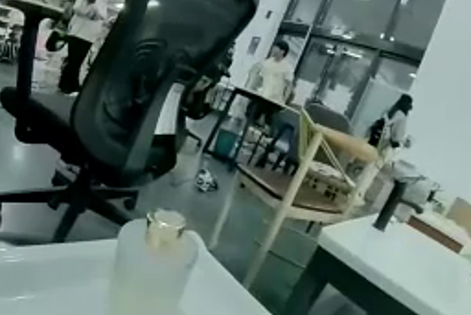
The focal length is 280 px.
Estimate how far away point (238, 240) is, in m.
1.468
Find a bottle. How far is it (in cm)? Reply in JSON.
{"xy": [155, 258], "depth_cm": 20.8}
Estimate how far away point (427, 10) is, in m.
3.941
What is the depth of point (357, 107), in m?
4.889
